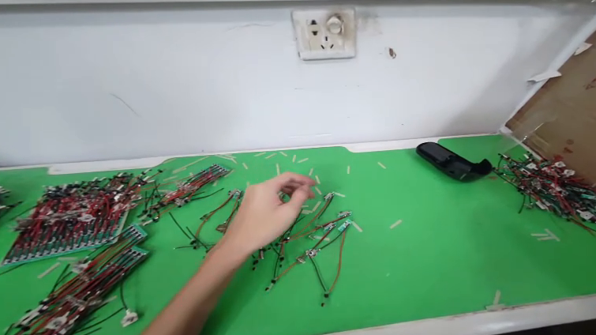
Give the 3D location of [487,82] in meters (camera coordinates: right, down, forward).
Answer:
(0.354, -0.211, 0.393)

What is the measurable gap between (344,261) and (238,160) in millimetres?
304

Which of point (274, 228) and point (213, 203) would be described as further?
point (213, 203)

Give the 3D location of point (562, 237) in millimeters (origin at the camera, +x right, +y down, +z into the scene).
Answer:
(367, 133, 300)

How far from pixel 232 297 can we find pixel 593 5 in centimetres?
71.8

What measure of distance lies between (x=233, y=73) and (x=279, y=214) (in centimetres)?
29.5

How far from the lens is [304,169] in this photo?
1.547 feet

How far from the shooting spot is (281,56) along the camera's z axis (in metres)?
0.367

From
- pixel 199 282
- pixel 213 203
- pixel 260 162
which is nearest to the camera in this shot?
pixel 199 282

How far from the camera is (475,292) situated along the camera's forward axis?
0.922 ft

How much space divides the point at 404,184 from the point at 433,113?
0.720ft

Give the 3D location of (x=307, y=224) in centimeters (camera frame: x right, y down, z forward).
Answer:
(1.6, 10.8, 38.1)

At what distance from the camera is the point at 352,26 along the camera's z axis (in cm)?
31.7

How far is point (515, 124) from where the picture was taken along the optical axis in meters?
0.447

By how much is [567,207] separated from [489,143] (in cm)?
19.7

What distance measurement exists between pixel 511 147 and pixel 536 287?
325 mm

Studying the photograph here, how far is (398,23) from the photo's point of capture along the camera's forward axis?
31.4cm

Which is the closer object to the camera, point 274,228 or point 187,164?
point 274,228

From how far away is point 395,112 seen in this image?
1.519 feet

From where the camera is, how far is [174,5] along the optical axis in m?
0.310

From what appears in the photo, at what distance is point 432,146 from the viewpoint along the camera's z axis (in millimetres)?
435

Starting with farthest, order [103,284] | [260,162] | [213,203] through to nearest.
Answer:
[260,162] > [213,203] > [103,284]

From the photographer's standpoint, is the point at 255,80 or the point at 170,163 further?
the point at 170,163
